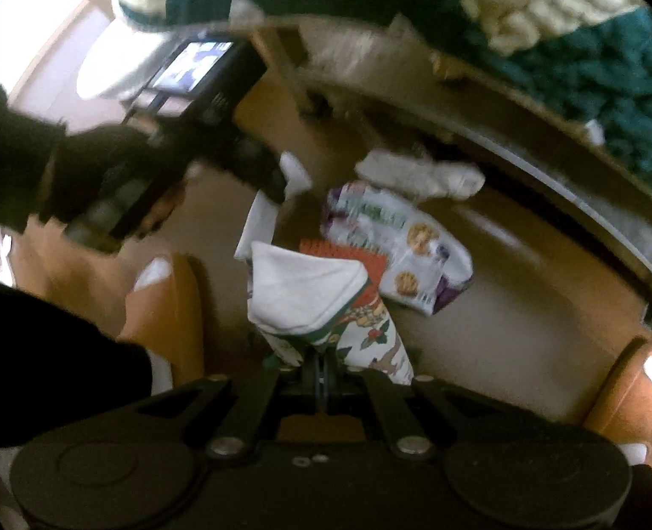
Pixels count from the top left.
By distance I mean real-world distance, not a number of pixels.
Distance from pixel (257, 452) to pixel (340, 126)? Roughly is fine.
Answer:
40 cm
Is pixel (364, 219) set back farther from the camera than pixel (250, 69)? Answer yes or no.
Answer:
Yes
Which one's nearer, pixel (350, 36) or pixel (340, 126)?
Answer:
Pixel (350, 36)
